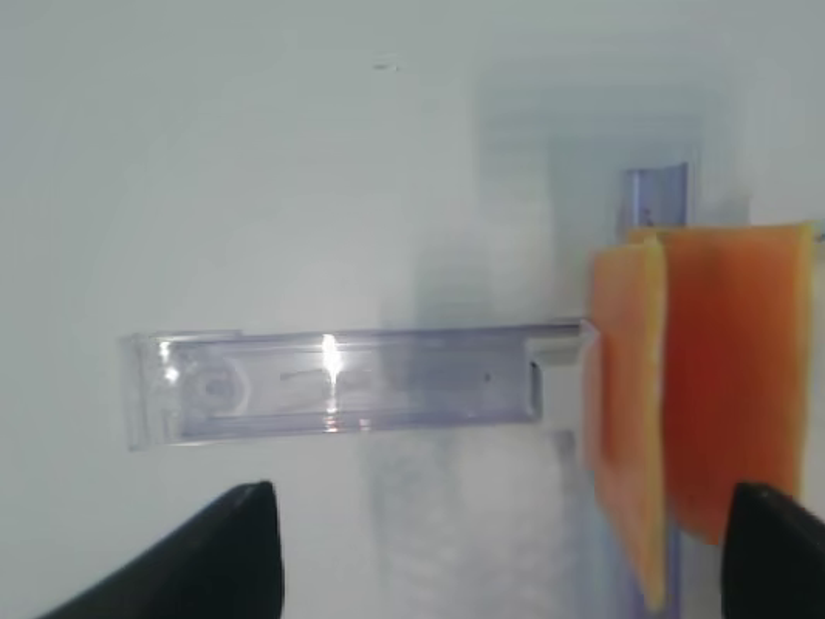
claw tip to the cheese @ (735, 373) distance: 9.5cm.
